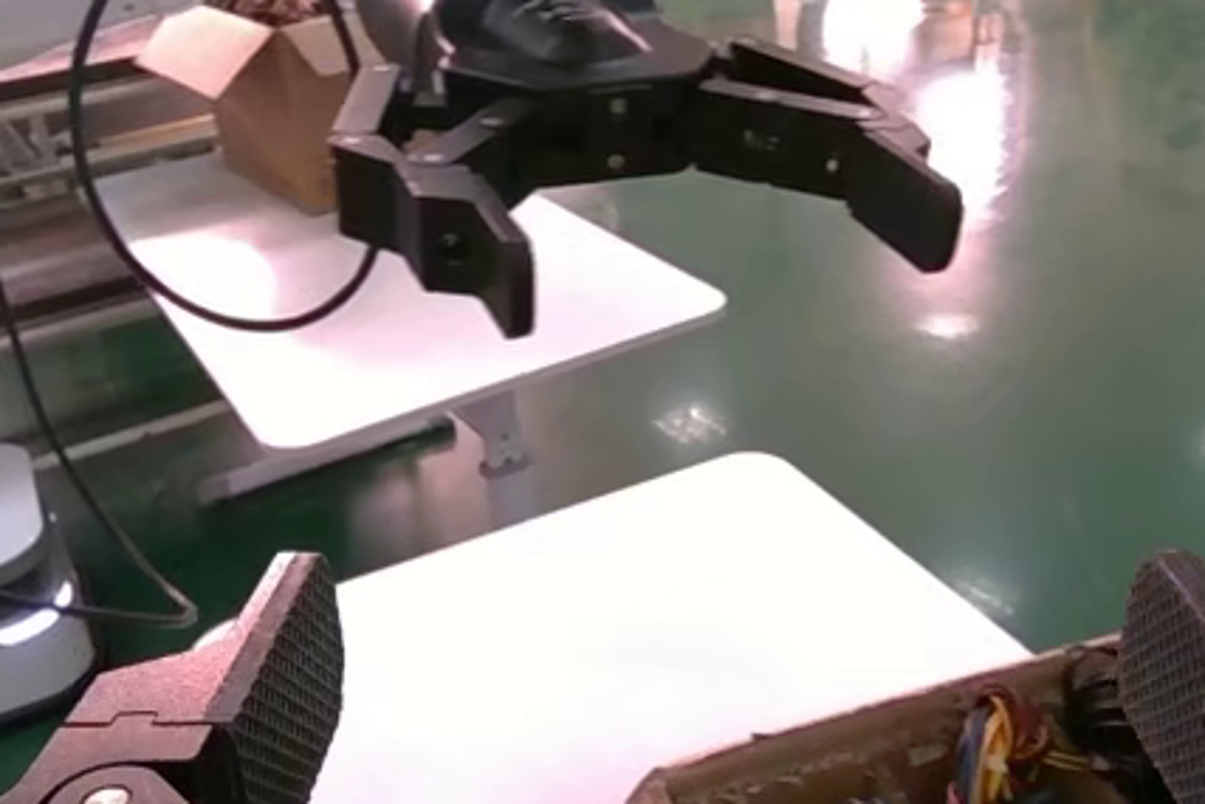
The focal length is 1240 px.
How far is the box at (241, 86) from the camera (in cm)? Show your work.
Real span ≈ 25.9 cm
Edge pixels: (233, 171), (248, 17)
Apparent span = √((248 − 233)² + (171 − 17)²) = 155 px
Distance from the camera = focal length × real span ÷ apparent span = 1240 × 25.9 ÷ 155 = 207.2 cm
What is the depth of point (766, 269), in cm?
318.8
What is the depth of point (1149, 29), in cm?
484.3
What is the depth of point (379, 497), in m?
2.612
